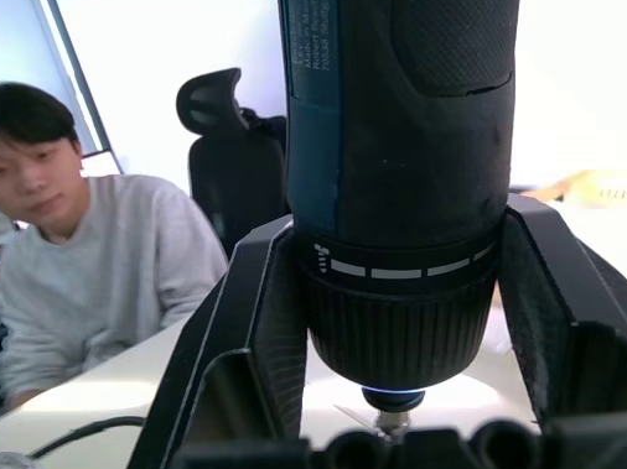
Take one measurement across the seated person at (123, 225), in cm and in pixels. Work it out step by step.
Physical span ≈ 36.0 cm
Endpoints: (5, 246), (200, 212)
Apparent span = √((200 − 5)² + (246 − 212)²) = 198 px
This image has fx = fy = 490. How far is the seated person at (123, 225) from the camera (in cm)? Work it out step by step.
Distance from the camera = focal length × physical span ÷ apparent span = 490 × 36.0 ÷ 198 = 89.1 cm
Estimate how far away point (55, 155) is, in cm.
86.2
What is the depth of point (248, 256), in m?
0.08
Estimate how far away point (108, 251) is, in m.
0.88
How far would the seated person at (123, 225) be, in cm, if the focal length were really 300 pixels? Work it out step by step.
Distance from the camera = focal length × physical span ÷ apparent span = 300 × 36.0 ÷ 198 = 54.5 cm
